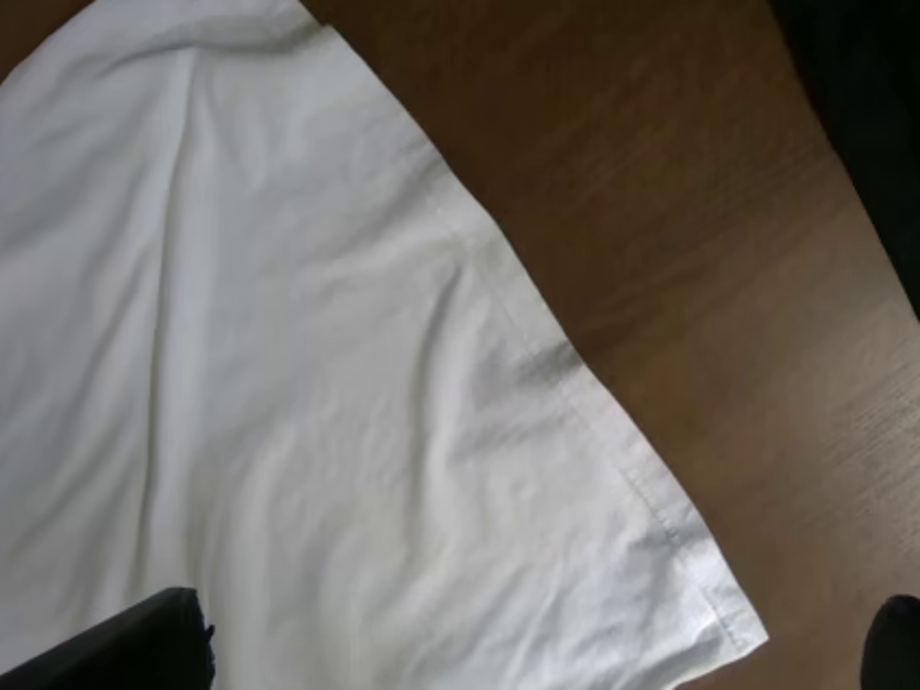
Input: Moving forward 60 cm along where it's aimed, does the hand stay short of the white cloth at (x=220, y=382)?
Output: No.
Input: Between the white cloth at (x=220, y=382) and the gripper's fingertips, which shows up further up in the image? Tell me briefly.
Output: In the image, the white cloth at (x=220, y=382) appears further up.
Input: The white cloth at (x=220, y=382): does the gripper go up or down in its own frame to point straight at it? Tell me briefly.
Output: Move the gripper down.
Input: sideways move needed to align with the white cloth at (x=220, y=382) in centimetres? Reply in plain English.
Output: Roughly 16.2 cm to the left for the white cloth at (x=220, y=382).
